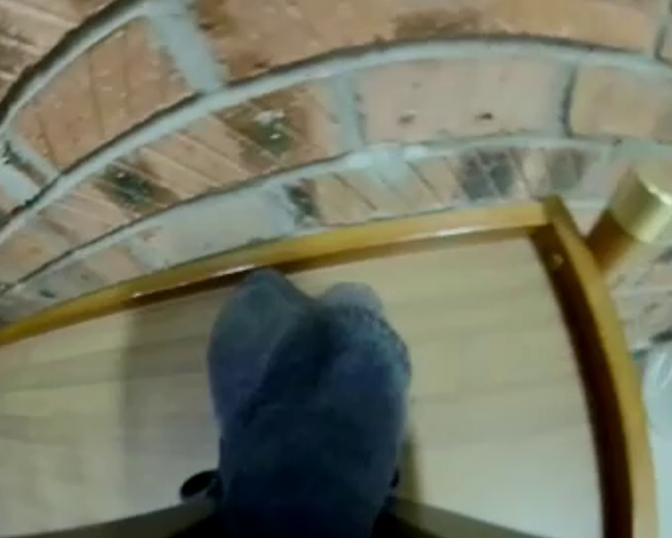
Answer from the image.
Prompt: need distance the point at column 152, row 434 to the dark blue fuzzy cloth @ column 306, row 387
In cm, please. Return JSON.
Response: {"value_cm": 10.0}

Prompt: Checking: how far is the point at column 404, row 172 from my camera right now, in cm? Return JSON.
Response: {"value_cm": 19.8}

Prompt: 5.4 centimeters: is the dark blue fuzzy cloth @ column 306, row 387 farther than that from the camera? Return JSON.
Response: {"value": true}

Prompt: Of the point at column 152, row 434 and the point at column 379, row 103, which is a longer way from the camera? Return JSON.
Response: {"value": "point at column 379, row 103"}

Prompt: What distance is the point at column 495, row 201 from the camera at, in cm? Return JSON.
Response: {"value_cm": 22.2}

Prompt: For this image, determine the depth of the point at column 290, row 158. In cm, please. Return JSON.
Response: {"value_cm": 18.3}

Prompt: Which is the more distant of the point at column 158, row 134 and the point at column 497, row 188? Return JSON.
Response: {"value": "point at column 497, row 188"}

